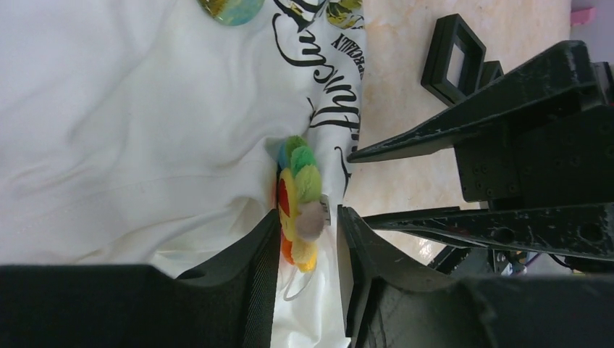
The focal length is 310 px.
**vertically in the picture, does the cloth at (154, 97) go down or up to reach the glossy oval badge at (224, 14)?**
Up.

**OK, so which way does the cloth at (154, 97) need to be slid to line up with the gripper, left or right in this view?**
Right.

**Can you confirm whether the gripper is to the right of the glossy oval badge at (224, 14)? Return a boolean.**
True

